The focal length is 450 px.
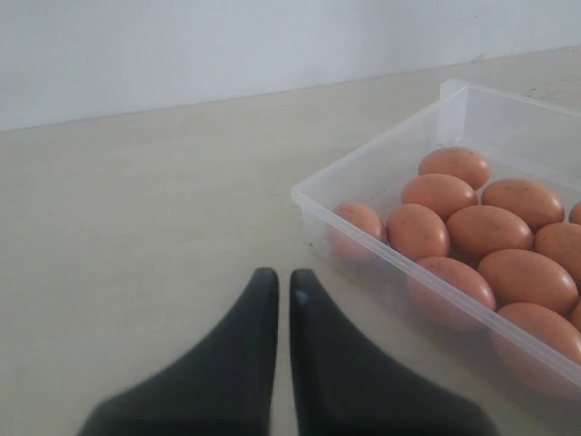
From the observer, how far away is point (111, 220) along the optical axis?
0.45 metres

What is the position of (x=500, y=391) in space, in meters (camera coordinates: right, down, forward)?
(0.126, 0.115, 0.269)

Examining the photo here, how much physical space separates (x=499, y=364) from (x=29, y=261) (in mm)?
386

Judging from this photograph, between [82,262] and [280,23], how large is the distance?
382mm

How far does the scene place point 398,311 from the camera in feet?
1.04

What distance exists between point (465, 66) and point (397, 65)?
0.346 ft

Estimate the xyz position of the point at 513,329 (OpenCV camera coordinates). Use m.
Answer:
(0.112, 0.066, 0.225)

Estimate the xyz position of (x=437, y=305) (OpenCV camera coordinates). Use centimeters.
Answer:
(8.9, 6.5, 26.9)

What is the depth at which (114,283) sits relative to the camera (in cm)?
37.4

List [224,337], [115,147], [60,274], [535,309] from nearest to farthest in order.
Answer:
[224,337] < [535,309] < [60,274] < [115,147]

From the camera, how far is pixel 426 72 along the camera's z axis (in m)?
0.67

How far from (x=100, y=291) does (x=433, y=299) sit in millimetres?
261

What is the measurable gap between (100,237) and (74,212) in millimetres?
62

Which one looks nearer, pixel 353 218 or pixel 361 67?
pixel 353 218

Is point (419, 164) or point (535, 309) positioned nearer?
point (535, 309)

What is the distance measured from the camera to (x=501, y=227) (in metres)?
0.31

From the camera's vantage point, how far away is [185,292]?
358 mm

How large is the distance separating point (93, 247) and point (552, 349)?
365 millimetres

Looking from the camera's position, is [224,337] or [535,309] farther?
[535,309]

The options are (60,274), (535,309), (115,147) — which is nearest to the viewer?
(535,309)

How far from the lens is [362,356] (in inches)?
2.91

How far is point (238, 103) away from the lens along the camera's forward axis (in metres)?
0.64

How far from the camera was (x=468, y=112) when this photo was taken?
0.48m
